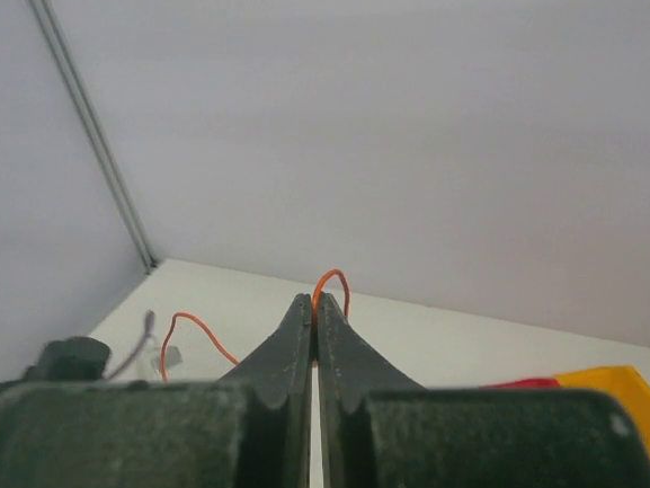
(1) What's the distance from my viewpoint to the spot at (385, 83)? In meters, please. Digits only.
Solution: 0.691
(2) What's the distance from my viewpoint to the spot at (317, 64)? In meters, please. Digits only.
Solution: 0.714
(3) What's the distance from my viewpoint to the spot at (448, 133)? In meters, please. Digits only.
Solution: 0.699
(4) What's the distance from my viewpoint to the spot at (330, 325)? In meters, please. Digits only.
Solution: 0.114
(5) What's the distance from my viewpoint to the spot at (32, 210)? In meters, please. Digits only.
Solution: 0.872
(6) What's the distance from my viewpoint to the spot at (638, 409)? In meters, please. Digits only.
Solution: 0.652
